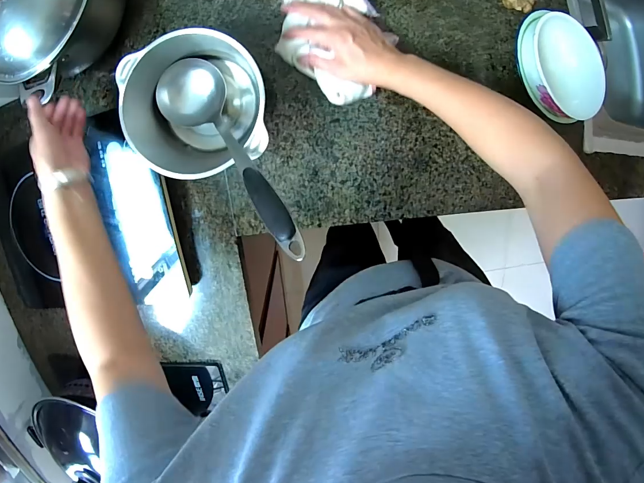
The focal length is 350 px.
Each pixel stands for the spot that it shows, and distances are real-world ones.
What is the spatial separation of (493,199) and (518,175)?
233 mm

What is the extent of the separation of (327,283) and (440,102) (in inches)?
15.70

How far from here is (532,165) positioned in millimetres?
281

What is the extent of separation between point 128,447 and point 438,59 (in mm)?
578

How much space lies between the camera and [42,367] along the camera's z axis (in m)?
0.603

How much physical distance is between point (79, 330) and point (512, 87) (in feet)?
2.205

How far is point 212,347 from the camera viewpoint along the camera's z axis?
0.591 metres

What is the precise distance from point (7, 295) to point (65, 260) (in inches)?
19.96

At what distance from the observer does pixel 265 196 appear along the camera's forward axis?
318 mm

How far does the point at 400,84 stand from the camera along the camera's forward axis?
36.1 cm

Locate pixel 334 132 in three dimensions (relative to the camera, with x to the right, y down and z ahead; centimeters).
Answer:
(1.9, -15.0, 47.3)

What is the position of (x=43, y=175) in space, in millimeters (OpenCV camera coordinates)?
(-289, -73, 280)

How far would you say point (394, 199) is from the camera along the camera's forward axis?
512mm

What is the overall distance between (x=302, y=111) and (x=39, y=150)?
33.9cm

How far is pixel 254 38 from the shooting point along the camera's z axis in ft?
1.374

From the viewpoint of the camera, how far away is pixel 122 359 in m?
0.303

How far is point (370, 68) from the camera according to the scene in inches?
14.60

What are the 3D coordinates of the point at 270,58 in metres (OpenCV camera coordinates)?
(-0.062, -0.252, 0.433)
